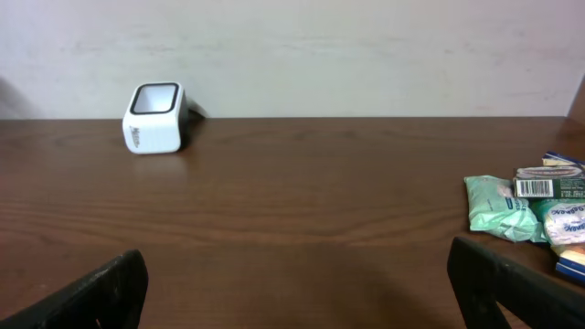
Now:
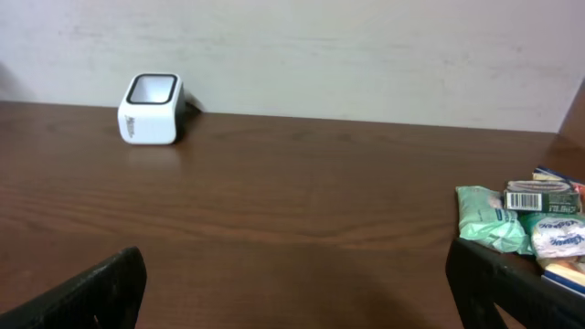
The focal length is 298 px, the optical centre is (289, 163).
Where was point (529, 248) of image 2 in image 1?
[543, 235]
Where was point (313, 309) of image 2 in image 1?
[325, 308]
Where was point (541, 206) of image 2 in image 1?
[552, 192]
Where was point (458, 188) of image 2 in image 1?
[466, 179]
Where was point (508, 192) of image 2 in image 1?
[518, 180]
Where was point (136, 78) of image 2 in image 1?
[139, 88]
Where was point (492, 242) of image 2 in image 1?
[503, 232]
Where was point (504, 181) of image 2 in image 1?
[513, 169]
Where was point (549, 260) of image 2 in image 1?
[564, 247]
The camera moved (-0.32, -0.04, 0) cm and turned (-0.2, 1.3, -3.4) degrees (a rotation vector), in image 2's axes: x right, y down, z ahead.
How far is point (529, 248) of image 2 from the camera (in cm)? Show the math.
Match in image 1: (543, 235)
Lens distortion: small
With the camera's turn undone = (543, 235) rotated by (0.2, -1.3, 3.4) degrees = (527, 247)
Shift in x = 527 - 529 = -2 px, too small to triangulate
Depth by eye ≈ 30.7 cm
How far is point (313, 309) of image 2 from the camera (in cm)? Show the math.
Match in image 1: (325, 308)
Lens distortion: small
With the camera's turn undone = (325, 308) rotated by (0.2, -1.3, 3.4) degrees = (310, 308)
Shift in x = 310 - 313 = -3 px, too small to triangulate
Depth by eye ≈ 25.9 cm
